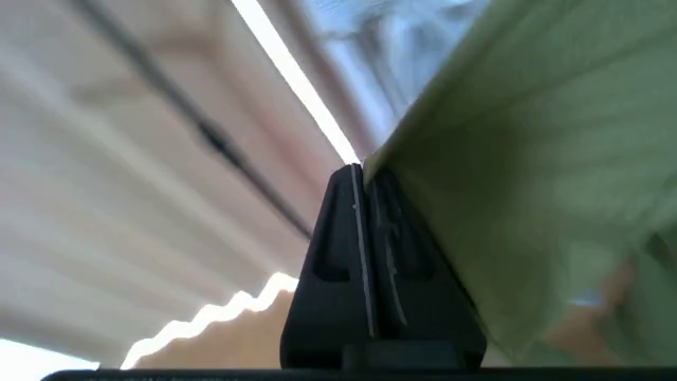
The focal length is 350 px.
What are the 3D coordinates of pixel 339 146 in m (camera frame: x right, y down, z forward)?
(0.016, -0.117, 0.866)

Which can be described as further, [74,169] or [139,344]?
[139,344]

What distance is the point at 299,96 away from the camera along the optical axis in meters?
0.753

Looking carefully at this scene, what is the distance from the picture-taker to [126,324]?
132.5 cm

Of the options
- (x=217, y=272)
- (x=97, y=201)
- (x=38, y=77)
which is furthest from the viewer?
(x=217, y=272)

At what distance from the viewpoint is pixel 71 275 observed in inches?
40.94

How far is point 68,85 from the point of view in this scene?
0.653 m

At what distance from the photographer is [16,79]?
0.636 meters

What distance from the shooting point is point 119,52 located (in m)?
0.635

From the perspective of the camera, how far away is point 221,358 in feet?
4.426

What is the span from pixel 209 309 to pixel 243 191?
71.4cm

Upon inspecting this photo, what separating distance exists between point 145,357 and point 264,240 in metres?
0.945

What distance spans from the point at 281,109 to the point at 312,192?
288 millimetres

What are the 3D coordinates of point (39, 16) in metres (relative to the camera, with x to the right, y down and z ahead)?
(-0.488, -0.296, 0.568)

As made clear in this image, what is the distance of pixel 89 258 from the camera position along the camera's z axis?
1009 mm

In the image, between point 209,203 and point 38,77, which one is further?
point 209,203

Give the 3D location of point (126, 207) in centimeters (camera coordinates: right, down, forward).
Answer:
(-54.4, 3.9, 90.4)

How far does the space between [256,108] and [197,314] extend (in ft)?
3.303

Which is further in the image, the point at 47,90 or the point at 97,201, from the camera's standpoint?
the point at 97,201

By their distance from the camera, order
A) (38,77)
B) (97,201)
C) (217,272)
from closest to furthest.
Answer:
(38,77), (97,201), (217,272)

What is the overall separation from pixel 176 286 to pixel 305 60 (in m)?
0.945

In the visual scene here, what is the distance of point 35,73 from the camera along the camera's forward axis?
631 millimetres

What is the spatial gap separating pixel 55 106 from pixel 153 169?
0.227 m
